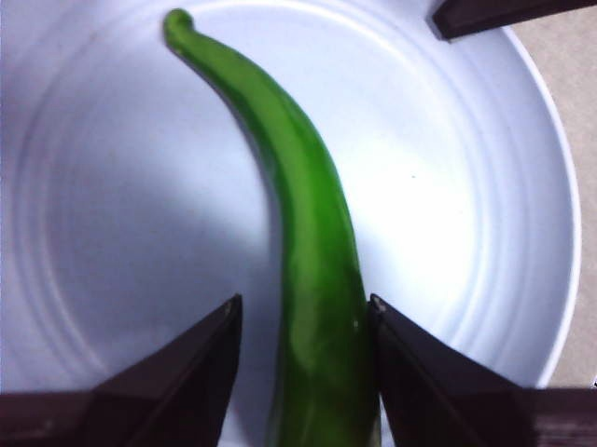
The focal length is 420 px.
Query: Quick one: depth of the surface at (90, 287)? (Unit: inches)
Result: Its depth is about 5.9 inches.
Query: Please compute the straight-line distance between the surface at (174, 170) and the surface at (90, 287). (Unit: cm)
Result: Roughly 5.2 centimetres.
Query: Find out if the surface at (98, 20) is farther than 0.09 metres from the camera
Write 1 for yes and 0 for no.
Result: 1
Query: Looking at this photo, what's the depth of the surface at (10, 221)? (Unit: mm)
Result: It's about 144 millimetres away.
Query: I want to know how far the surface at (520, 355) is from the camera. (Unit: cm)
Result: That's 17.6 centimetres.
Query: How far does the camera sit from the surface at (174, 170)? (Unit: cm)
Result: Depth: 16.5 centimetres.
